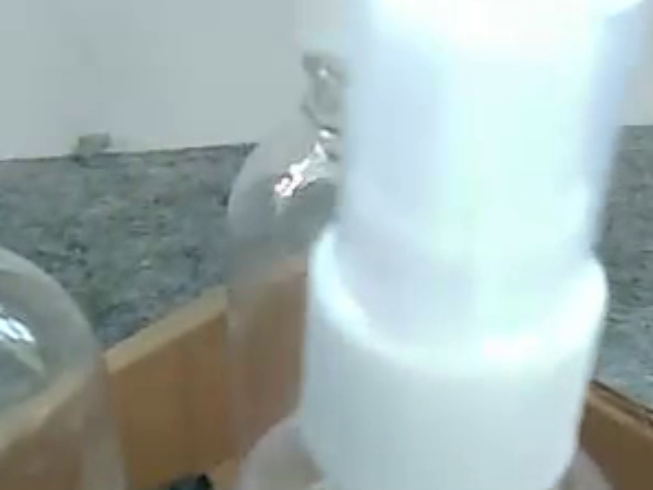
How much deeper does the spot at pixel (651, 236) sit in the image than the spot at pixel (198, 304)? Reply in plain English. Depth difference is 8.8cm.
camera to the spot at pixel (108, 330) distance pls
Reply in plain English. Looks like 25.1cm.
Estimate the distance that separates the spot at pixel (3, 302) and the spot at pixel (198, 304). Reply in plain English. Around 9.5cm, point to point.
The spot at pixel (84, 280) or the spot at pixel (3, 302), farther from camera? Reply in plain English. The spot at pixel (84, 280) is further away.
Would you say the spot at pixel (324, 53) or the spot at pixel (280, 45) is farther from the camera? Reply in plain English. The spot at pixel (280, 45) sits farther back.
Distance from the spot at pixel (84, 280) to the spot at pixel (324, 53)? Reply in plain English. It comes to 16.5cm.
How far do you reckon the spot at pixel (280, 45) is from the spot at pixel (108, 330)? Reply in plain English. ~11.3cm
